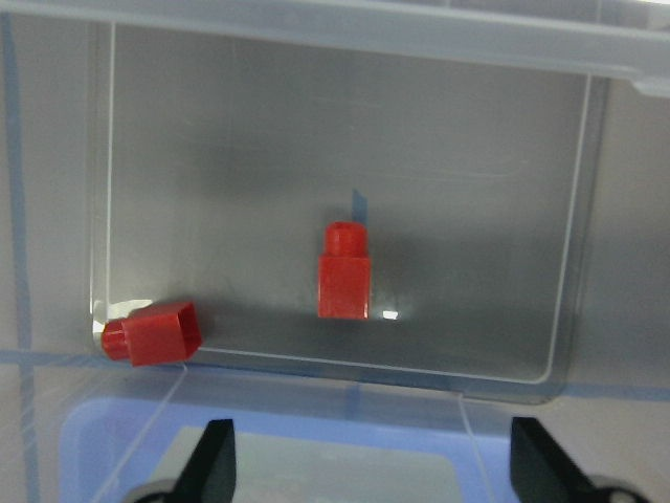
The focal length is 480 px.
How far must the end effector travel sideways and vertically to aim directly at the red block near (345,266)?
You'd go 0.8 cm to the left and 3.6 cm up.

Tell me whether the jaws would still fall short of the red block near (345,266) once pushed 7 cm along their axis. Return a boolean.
true

